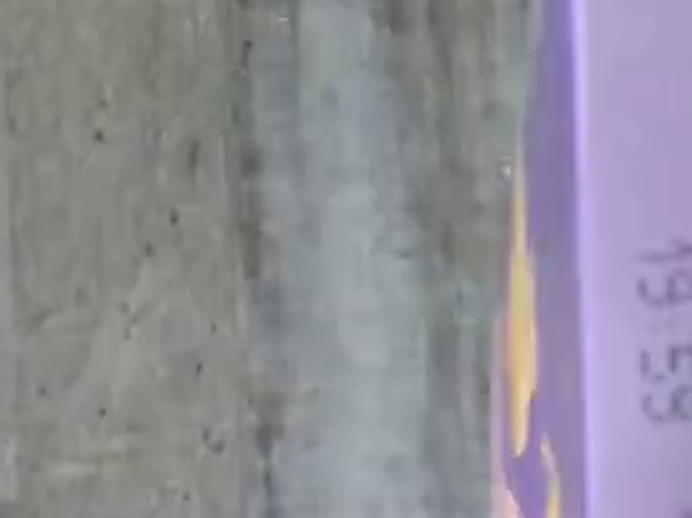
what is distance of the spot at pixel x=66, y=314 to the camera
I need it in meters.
0.393 m.
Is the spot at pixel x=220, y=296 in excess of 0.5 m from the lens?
Nope.
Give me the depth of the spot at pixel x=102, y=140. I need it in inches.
15.7 in.
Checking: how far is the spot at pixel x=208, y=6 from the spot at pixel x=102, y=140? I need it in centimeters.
4.4 cm.
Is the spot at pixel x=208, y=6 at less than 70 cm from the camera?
Yep.
